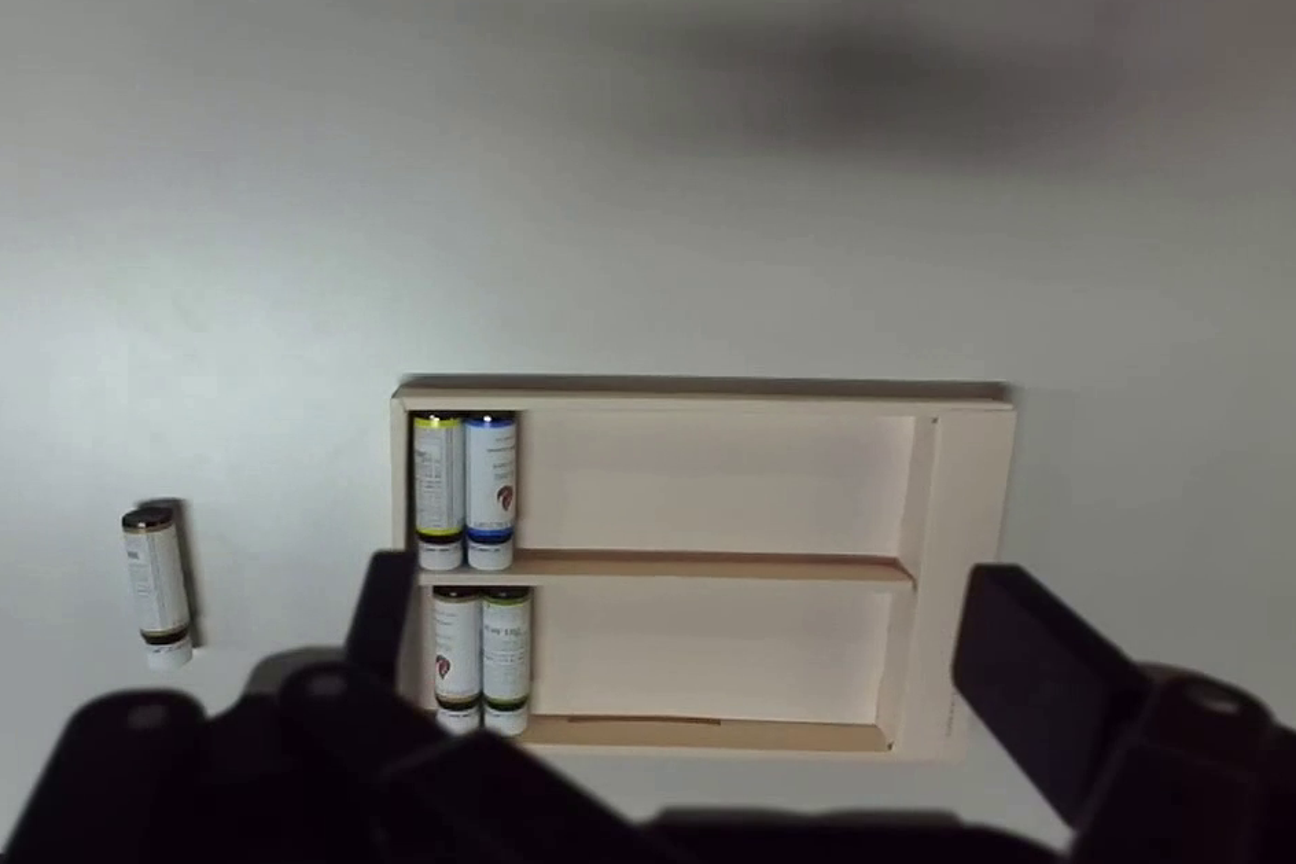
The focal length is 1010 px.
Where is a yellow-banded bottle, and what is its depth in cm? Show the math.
Pixel: (440, 480)
Edge pixels: (438, 412), (438, 569)
Apparent size = 569 - 412 = 157 px
Real size ≈ 7.7 cm
Depth = focal length × real size / apparent size = 1010 × 7.7 / 157 = 49.5 cm
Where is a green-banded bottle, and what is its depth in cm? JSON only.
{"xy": [507, 653], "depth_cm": 50.1}
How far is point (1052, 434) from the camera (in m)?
0.492
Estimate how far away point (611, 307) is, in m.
0.471
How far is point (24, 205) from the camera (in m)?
0.451
